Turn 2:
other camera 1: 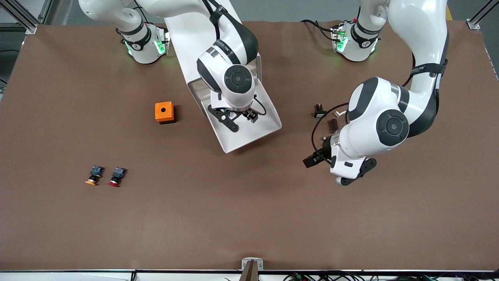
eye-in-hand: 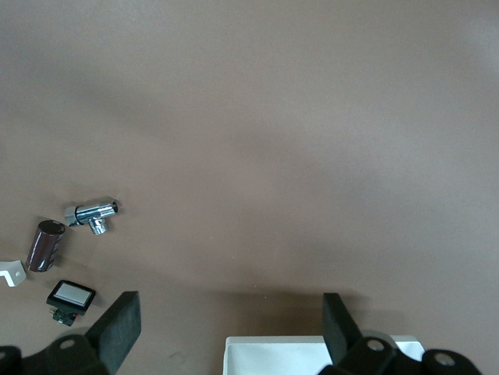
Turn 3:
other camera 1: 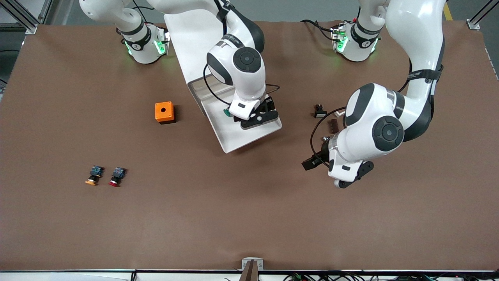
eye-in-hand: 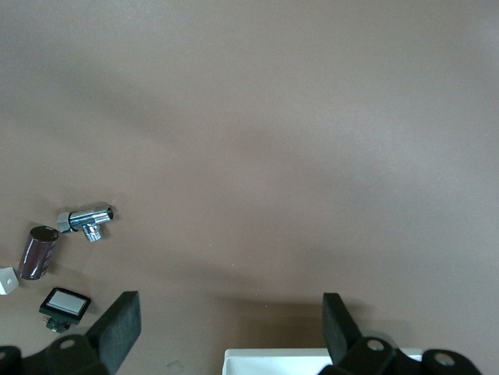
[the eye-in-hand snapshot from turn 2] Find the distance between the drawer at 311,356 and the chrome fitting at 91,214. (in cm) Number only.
32.5

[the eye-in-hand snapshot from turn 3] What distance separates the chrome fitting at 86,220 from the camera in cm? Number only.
35.7

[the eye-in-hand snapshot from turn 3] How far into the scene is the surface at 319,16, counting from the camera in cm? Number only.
31.7

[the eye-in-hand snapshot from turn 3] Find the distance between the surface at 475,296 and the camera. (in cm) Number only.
46.6

